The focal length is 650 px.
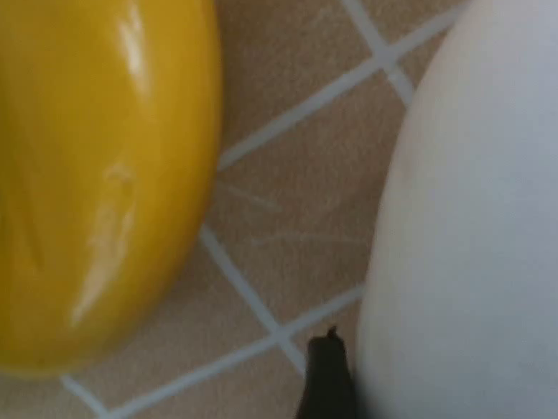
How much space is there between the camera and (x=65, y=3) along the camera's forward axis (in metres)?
0.091

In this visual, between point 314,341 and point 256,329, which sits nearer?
point 314,341

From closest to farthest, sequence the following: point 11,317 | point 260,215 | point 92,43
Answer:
point 92,43 < point 11,317 < point 260,215

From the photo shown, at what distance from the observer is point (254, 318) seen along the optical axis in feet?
0.479

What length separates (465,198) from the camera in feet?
0.287

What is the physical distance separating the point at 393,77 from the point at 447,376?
0.061 metres

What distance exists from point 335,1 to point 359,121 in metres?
0.023

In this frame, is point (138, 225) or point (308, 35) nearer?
point (138, 225)

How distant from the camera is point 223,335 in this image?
0.148 meters

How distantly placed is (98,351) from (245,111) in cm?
5.5

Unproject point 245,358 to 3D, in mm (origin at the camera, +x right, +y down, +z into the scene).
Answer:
(-8, 35, 150)

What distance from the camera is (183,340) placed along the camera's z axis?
5.85 inches

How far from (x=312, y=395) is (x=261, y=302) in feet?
0.176

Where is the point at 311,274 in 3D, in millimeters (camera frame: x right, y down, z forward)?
(7, 14, 142)

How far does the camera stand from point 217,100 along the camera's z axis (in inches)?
4.27

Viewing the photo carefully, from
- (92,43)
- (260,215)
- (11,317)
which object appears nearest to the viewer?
(92,43)

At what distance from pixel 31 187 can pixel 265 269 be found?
0.056m

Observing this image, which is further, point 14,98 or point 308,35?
point 308,35

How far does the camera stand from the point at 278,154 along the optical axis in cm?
13.3

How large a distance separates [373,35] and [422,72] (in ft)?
0.039

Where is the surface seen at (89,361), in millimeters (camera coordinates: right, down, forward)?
(-37, 30, 125)

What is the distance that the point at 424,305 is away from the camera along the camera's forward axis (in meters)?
0.090

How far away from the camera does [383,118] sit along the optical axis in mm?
130
